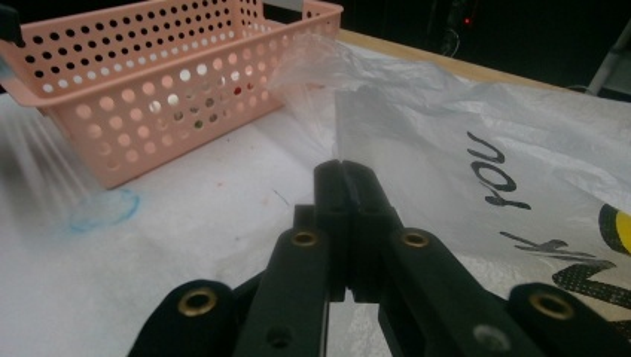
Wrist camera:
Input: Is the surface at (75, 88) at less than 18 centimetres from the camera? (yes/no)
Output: no
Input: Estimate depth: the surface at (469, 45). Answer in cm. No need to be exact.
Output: 171
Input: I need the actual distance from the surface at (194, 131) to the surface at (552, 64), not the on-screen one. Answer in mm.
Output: 1627
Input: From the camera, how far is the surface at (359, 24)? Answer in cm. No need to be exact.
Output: 142
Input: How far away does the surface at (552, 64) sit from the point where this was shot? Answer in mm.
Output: 1367
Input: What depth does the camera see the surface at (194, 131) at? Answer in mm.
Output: 278
